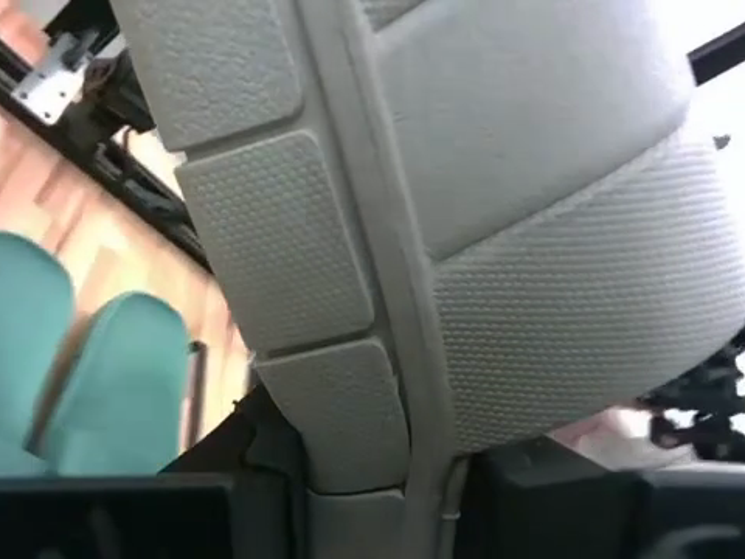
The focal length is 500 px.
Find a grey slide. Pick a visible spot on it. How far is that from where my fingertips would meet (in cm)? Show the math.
Where the fingertips would meet: pixel (356, 372), depth: about 11.0 cm
Grey slide: pixel (449, 180), depth: about 6.3 cm
Forward = object depth - fingertip depth = 6.3 - 11.0 = -4.7 cm
Right of the fingertips: about 0.7 cm
Down from the fingertips: about -3.2 cm
Distance = sqrt(forward^2 + right^2 + down^2) = sqrt((-4.7)^2 + 0.7^2 + (-3.2)^2) = 5.7 cm
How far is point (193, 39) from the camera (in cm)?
6.2
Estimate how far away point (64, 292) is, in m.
0.323
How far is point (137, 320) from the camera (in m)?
0.367
